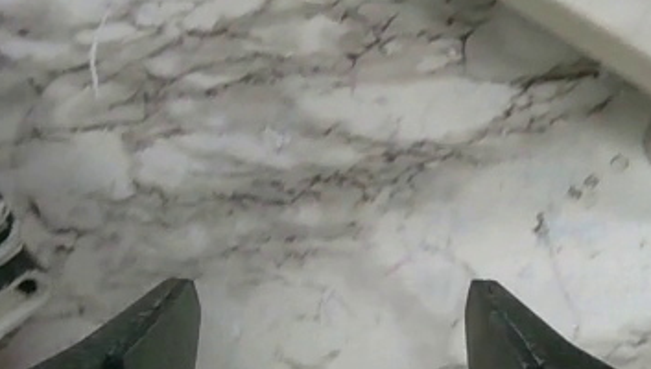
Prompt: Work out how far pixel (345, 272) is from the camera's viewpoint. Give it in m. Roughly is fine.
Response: The depth of pixel (345, 272) is 0.27m.

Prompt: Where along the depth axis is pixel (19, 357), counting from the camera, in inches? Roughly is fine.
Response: Along the camera's viewing axis, pixel (19, 357) is 11in out.

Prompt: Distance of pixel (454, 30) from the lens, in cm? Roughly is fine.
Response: Along the camera's viewing axis, pixel (454, 30) is 30cm out.

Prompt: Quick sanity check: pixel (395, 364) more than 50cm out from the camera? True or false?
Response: False

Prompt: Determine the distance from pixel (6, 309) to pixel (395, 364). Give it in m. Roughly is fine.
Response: Taking depth into account, pixel (6, 309) and pixel (395, 364) are 0.13m apart.

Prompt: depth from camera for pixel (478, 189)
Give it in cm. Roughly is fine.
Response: Seen from the camera, pixel (478, 189) lies at a depth of 27cm.

